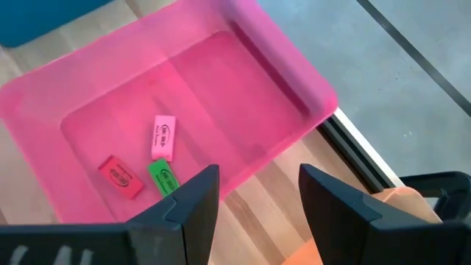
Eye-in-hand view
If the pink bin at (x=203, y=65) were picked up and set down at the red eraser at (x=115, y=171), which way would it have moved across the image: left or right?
Left

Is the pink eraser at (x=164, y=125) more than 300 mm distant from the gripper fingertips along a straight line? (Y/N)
N

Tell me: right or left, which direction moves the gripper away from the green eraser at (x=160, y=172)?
Right

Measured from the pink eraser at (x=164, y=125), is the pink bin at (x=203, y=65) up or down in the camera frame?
Up

